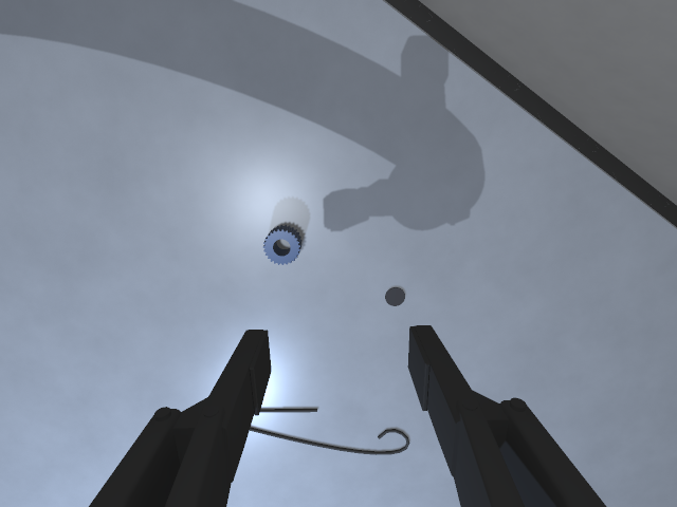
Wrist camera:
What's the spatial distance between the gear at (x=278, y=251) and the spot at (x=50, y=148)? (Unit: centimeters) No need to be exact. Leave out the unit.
23
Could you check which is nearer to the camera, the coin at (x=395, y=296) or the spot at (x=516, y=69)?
coin at (x=395, y=296)
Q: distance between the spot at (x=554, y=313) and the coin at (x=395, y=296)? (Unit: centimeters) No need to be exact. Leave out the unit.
18
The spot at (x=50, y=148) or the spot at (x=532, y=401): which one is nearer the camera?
spot at (x=50, y=148)
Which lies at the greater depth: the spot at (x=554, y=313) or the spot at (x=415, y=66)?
spot at (x=554, y=313)
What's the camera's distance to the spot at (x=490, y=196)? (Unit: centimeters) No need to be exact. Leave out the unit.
35
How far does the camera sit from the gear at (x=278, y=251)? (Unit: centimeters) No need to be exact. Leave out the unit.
34
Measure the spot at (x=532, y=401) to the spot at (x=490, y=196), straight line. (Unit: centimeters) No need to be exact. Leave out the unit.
26
